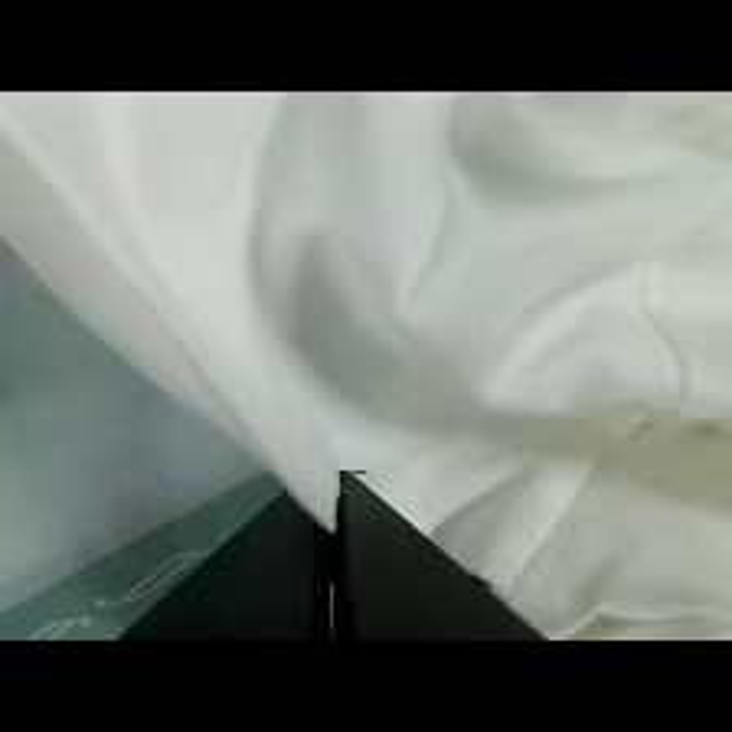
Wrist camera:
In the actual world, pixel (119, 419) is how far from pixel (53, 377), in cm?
2.0 centimeters
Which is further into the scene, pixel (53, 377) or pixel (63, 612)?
pixel (63, 612)
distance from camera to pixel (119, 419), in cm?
17.0 centimeters
